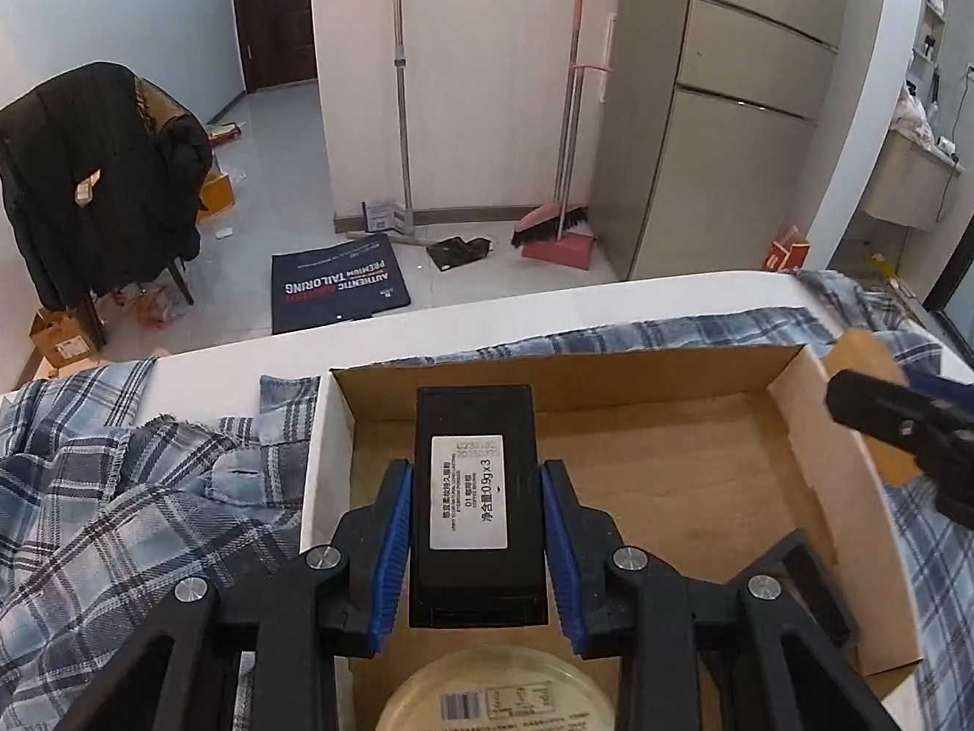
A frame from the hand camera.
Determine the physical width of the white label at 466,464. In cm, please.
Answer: About 1.8 centimeters.
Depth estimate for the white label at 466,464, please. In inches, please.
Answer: About 4.5 inches.
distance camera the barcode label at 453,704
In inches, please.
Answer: About 3.7 inches.
